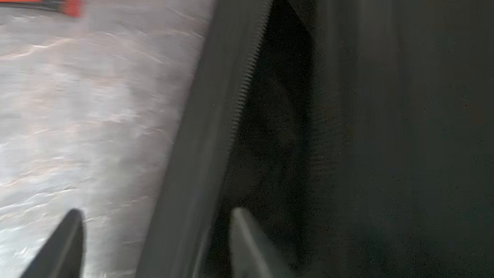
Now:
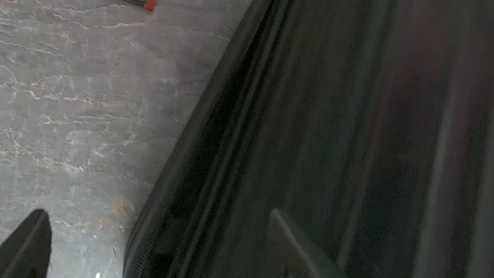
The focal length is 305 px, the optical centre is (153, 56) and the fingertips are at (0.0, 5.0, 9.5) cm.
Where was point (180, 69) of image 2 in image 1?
[137, 95]
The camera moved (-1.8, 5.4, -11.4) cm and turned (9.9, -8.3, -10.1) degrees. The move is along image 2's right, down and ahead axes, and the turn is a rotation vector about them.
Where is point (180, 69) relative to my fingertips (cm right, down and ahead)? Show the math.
Same point in image 1: (137, 95)
Lens distortion: small
With the camera's turn undone = (137, 95) rotated by (-9.9, 8.3, 10.1) degrees = (170, 151)
Parallax in y = 151 - 69 = 82 px
Pixels from centre = 151 - 56 = 95 px
Depth = (focal length × move down - pixels from centre × move ahead) / parallax = (305 × 5.4 - 95 × (-11.4)) / 82 = (1647 - (-1083)) / 82 = 2730 / 82 = 33.3 cm
Right of the camera = (x - centre x) × depth / focal length = (180 - 153) × 33.3 / 305 = 2.9 cm
Down from the camera = (y - centre y) × depth / focal length = (69 - 56) × 33.3 / 305 = 1.4 cm
Offset = (right, down, depth) - fingertips = (2.9, 1.4, 33.3) - (0.0, 5.0, 9.5) = (2.9, -3.6, 23.8) cm
Is that point where the fingertips would close? no
